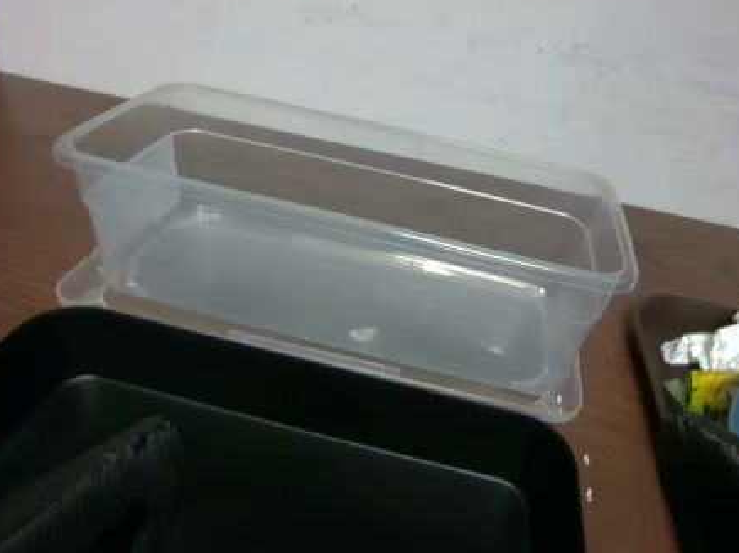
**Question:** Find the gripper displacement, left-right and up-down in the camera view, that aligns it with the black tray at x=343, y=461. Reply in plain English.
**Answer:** Aiming the tool tip at the black tray at x=343, y=461 without moving forward requires 0.037 m left and 0.145 m down.

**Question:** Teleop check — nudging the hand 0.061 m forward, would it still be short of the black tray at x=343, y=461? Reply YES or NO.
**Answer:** YES

